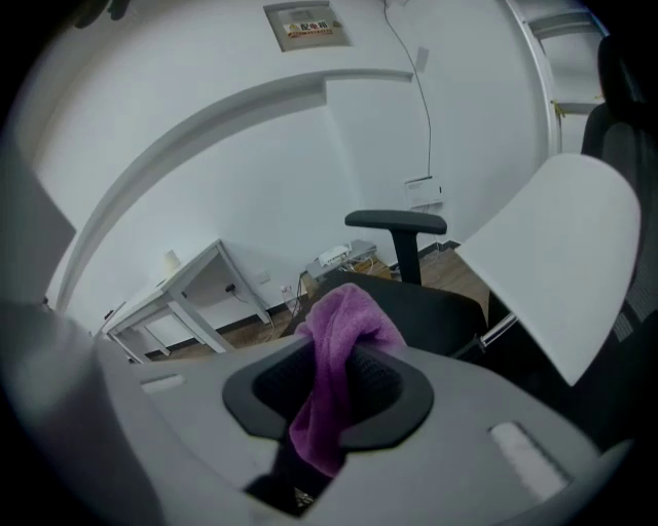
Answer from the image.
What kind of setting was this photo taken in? an office-like room with white walls
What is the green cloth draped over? The cloth is purple, draped over a black part at the gripper
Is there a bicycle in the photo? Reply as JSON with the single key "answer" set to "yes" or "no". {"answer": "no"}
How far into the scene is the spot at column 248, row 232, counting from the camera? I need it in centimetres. 92.8
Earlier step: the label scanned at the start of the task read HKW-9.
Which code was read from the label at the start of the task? HKW-9
